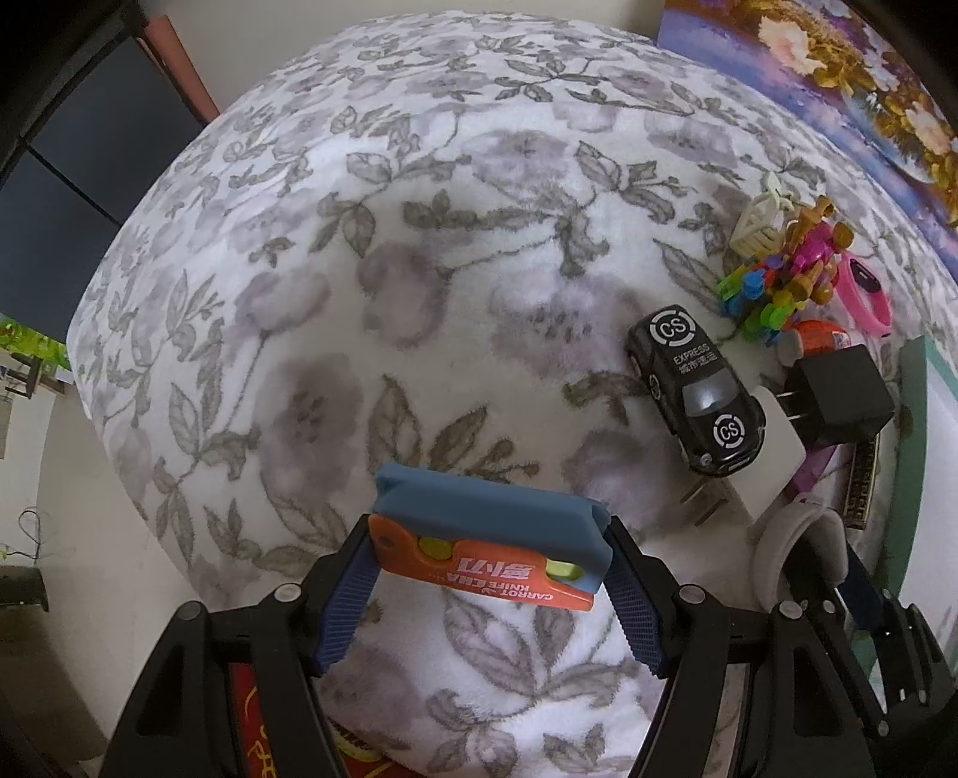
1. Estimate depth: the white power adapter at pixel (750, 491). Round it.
4 in
